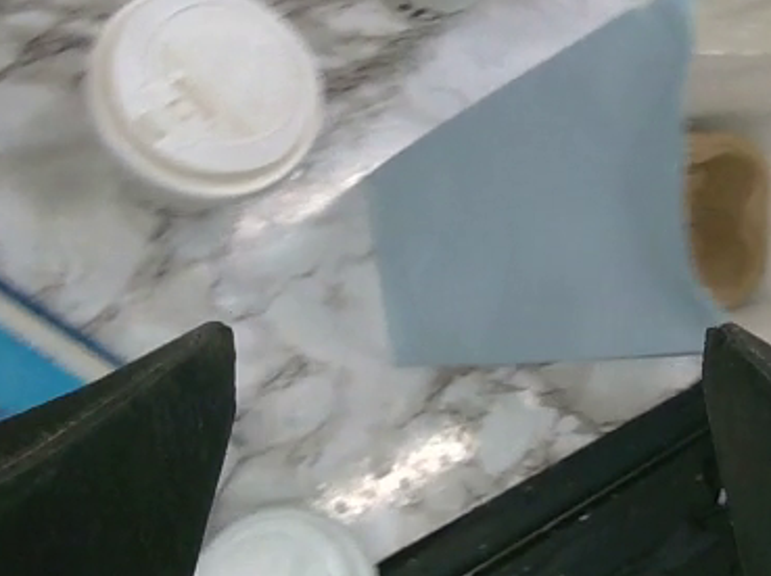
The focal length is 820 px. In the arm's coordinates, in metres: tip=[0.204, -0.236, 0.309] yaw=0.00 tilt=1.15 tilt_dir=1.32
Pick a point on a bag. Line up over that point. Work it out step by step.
Bag: at (542, 209)
Going straight down, the gripper lands at: (203, 389)
Gap right in the image ≈ 0.092 m
Gap up in the image ≈ 0.065 m
Image right, in the arm's axes = (cos(yaw), sin(yaw)) = (cos(0.00), sin(0.00)) = (1.000, 0.000)
Image up, in the arm's axes = (-sin(yaw), cos(yaw)) = (0.000, 1.000)
Move = gap right * image right + gap up * image up = 0.092 * (1.000, 0.000) + 0.065 * (0.000, 1.000) = (0.092, 0.065) m
Goal = tip + move = (0.204, -0.236) + (0.092, 0.065) = (0.296, -0.171) m
Length of the move = sqrt(0.092^2 + 0.065^2) = 0.113 m
Lined up to begin with (within 0.02 m)? 0.113 >= 0.02, so no
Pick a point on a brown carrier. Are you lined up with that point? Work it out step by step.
Brown carrier: at (730, 220)
Going straight down, the gripper lands at: (203, 389)
Gap right in the image ≈ 0.263 m
Gap up in the image ≈ 0.096 m
Image right, in the arm's axes = (cos(yaw), sin(yaw)) = (cos(0.00), sin(0.00)) = (1.000, 0.000)
Image up, in the arm's axes = (-sin(yaw), cos(yaw)) = (0.000, 1.000)
Move = gap right * image right + gap up * image up = 0.263 * (1.000, 0.000) + 0.096 * (0.000, 1.000) = (0.263, 0.096) m
Goal = tip + move = (0.204, -0.236) + (0.263, 0.096) = (0.467, -0.140) m
Length of the move = sqrt(0.263^2 + 0.096^2) = 0.280 m
Lined up (within 0.02 m)? 0.280 >= 0.02, so no
